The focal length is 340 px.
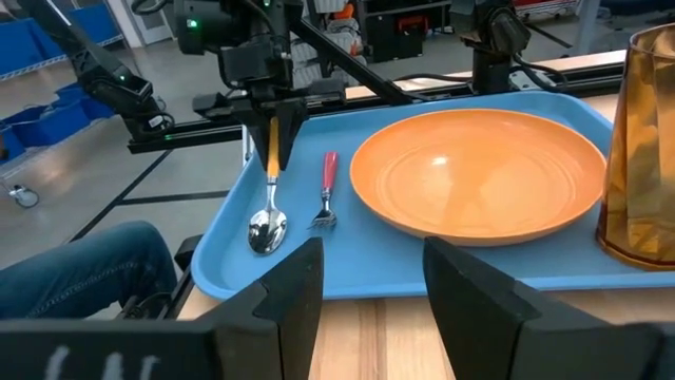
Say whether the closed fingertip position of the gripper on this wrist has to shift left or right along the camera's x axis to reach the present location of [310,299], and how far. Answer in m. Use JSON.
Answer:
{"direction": "left", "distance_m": 0.017}

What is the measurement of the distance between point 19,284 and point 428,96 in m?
0.660

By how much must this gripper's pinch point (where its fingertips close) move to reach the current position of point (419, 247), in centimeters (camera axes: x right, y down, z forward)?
(6.1, 3.2, 19.8)

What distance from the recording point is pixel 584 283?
0.226 m

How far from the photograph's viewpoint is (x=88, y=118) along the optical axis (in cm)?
278.5

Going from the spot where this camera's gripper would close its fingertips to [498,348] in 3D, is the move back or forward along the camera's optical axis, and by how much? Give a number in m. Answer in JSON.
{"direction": "back", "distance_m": 0.045}

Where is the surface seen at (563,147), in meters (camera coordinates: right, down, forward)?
(0.230, -0.045, 0.348)

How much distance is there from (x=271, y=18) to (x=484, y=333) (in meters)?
0.354

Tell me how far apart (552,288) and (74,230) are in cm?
247.0

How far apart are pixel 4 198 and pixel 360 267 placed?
3.370 metres

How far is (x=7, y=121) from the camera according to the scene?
2.622 meters

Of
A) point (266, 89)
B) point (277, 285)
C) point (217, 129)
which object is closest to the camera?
point (277, 285)

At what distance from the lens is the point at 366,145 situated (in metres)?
0.408

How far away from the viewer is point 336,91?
1.379 feet

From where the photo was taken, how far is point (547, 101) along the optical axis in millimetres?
457

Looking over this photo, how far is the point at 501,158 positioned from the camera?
37.8 centimetres

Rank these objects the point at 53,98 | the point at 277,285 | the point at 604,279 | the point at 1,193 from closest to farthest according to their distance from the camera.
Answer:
the point at 277,285, the point at 604,279, the point at 1,193, the point at 53,98

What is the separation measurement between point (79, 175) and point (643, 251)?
3.303 meters

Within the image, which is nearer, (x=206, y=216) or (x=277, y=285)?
(x=277, y=285)

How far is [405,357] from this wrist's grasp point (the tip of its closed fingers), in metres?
0.156

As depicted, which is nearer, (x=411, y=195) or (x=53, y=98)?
(x=411, y=195)

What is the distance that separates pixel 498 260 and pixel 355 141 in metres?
0.270

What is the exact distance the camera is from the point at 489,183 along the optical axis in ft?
1.154

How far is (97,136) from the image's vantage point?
10.887 ft

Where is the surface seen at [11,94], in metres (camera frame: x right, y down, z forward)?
(-2.881, -0.851, 2.980)

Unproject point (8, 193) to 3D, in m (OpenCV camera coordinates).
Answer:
(-2.399, 0.016, 2.462)
